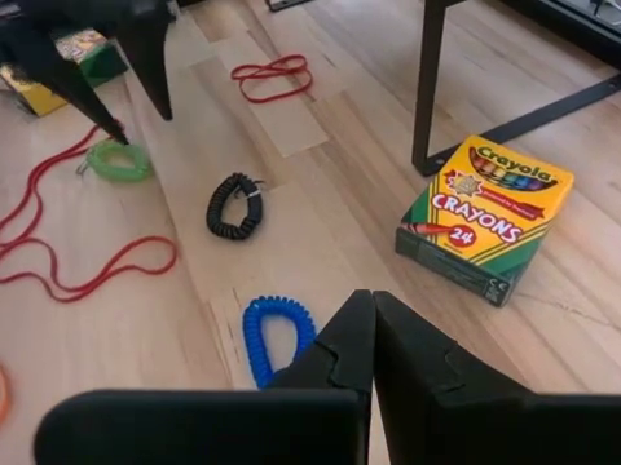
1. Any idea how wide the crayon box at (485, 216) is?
Approximately 73 mm
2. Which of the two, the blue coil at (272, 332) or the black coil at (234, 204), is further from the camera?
The black coil
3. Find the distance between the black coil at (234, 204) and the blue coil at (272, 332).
Approximately 106 mm
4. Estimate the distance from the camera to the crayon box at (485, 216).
Approximately 245 mm
